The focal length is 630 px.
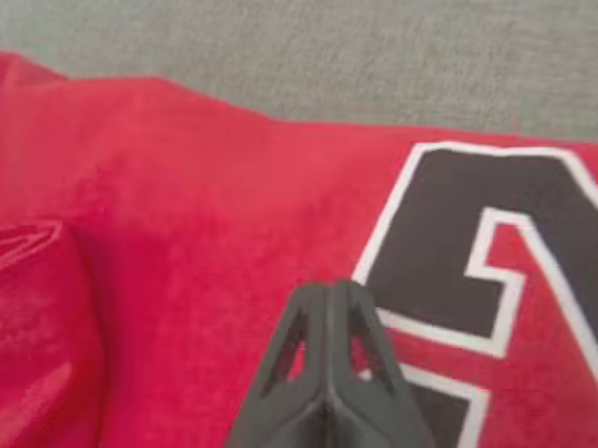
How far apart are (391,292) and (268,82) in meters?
0.11

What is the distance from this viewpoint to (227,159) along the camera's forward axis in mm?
149

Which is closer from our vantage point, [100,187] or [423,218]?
[423,218]

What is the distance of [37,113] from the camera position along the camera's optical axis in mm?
172

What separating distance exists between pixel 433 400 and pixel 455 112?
0.09 m

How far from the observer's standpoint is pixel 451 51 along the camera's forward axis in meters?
0.18

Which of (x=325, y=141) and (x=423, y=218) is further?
(x=325, y=141)

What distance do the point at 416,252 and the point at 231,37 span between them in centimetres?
12.9

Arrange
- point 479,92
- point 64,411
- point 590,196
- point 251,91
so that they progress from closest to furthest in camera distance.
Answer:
point 590,196 < point 64,411 < point 479,92 < point 251,91

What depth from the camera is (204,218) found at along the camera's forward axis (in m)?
0.14

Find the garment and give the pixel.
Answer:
(146,199)

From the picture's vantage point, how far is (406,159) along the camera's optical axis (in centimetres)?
13.5

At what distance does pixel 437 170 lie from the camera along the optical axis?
129 mm

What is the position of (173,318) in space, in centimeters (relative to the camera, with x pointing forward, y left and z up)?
(13.6, 2.7, -2.0)

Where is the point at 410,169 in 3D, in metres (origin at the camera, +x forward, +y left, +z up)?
(0.132, -0.023, 0.011)

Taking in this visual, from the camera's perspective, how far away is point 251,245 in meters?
0.13

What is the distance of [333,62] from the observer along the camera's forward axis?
0.646 feet

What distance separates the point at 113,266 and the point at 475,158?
0.274 ft
